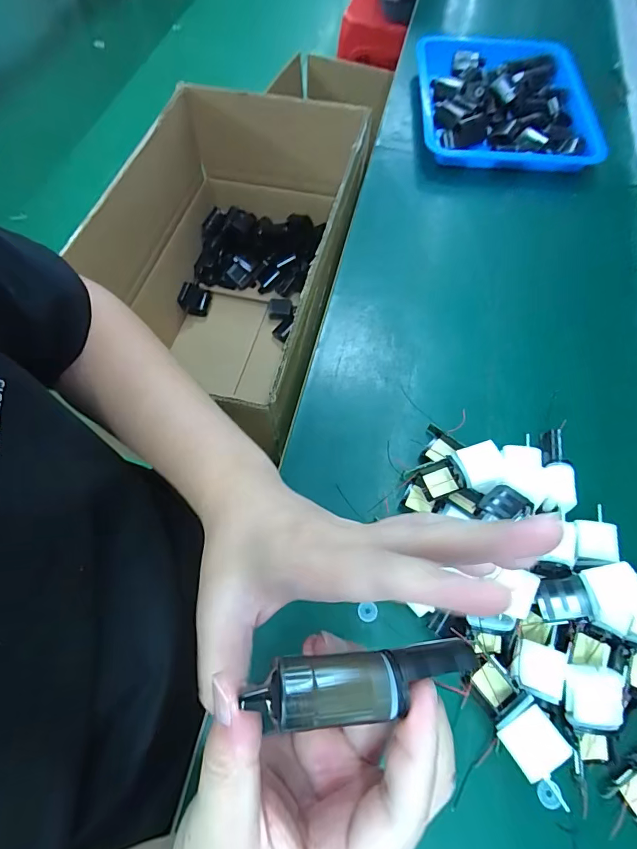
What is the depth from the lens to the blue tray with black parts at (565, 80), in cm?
67.7
